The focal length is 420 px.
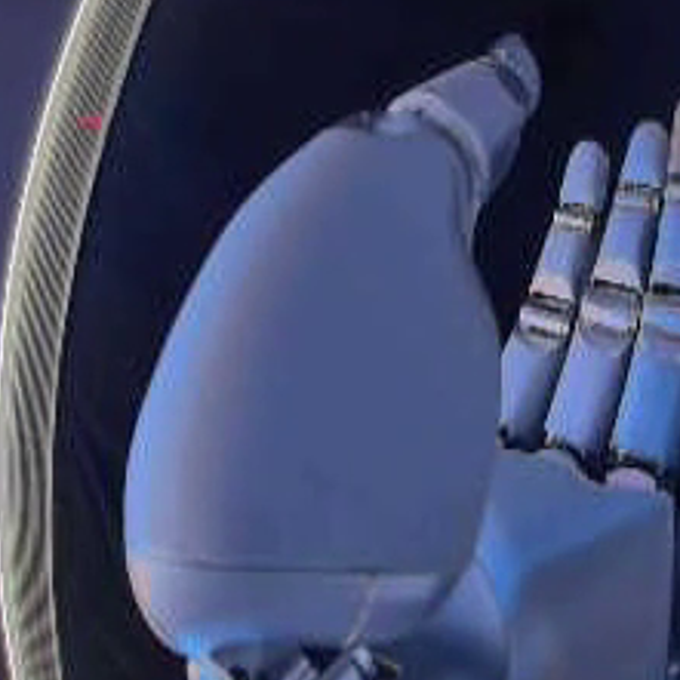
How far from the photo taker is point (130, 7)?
108.4 centimetres

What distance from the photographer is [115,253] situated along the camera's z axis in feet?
3.327

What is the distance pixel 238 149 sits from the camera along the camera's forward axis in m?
0.768

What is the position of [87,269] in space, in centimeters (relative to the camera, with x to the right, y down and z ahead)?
(-72.5, -11.7, 111.0)

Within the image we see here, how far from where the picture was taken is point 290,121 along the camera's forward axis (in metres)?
0.708

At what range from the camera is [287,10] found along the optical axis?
72.8 cm

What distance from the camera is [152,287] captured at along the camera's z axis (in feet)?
2.953

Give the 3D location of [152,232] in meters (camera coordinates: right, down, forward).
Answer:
(-0.435, -0.173, 0.916)

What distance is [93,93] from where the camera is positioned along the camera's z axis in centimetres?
108.2

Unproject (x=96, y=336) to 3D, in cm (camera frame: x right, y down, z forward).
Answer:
(-64.4, 2.5, 105.1)

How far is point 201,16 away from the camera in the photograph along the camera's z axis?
904mm

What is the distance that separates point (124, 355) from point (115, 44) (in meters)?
0.755

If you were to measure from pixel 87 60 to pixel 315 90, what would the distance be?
0.886 meters

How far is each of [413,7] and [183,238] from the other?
58.0 cm

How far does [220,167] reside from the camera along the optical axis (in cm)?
79.4
